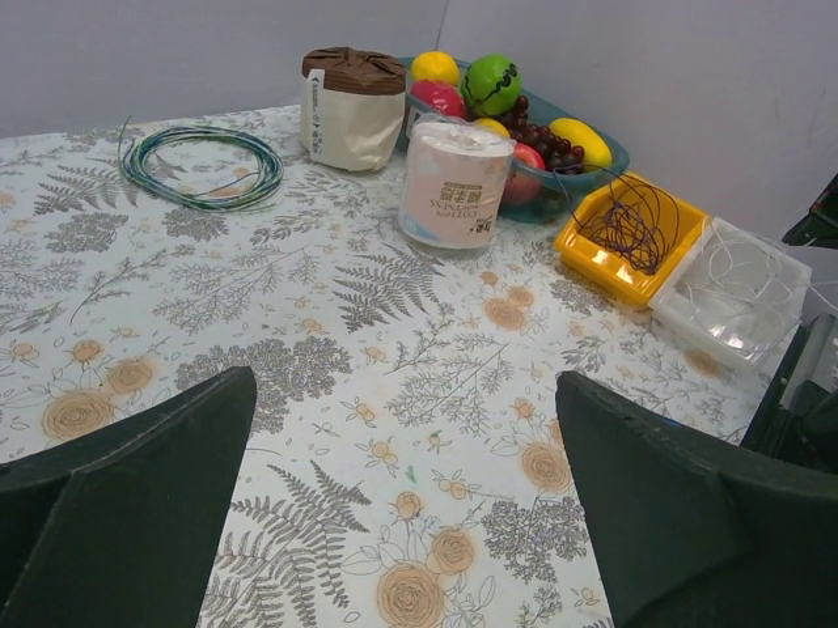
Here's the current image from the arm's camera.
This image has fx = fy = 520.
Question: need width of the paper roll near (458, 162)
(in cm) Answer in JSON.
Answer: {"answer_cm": 10.2}

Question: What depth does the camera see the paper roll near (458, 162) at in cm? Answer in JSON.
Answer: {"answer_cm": 49.5}

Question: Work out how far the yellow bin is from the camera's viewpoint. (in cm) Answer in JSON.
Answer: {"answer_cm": 56.7}

